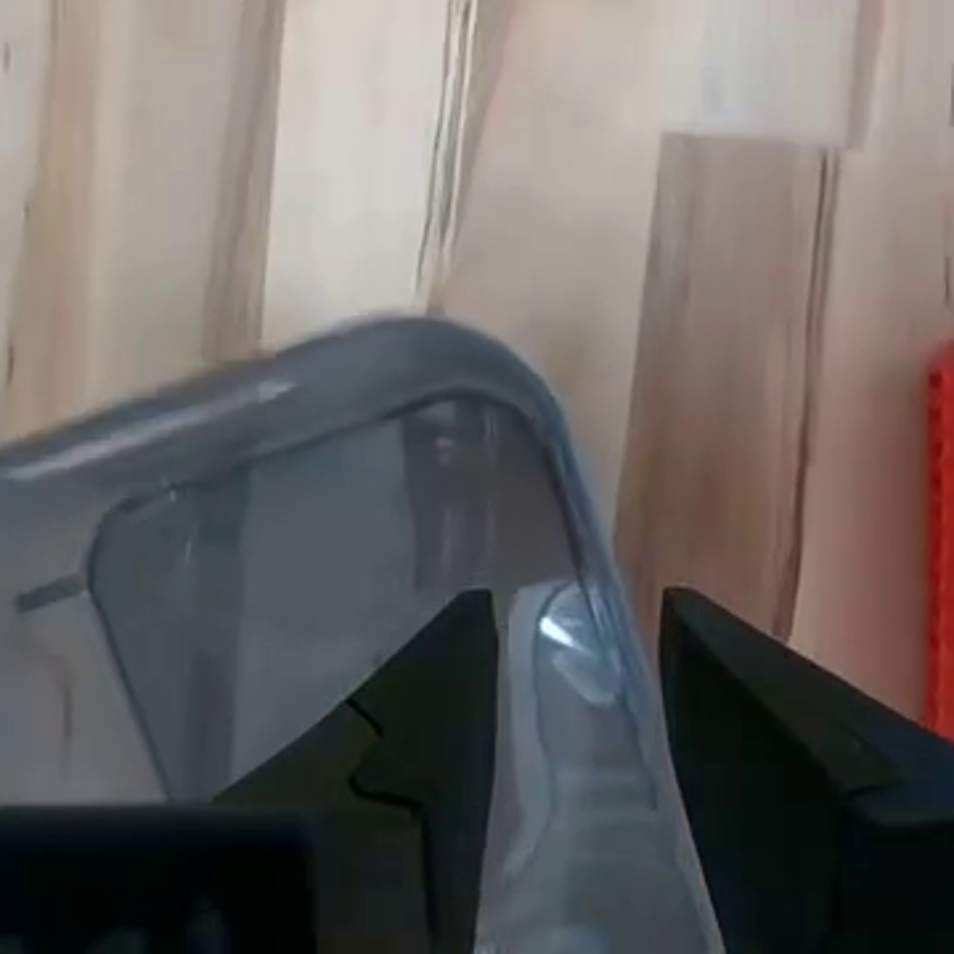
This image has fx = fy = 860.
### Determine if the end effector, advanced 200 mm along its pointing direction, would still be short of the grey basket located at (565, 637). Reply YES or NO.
NO.

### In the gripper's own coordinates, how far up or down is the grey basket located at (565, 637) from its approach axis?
Down by 51 mm.

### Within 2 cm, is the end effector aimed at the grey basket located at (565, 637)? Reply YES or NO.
NO.

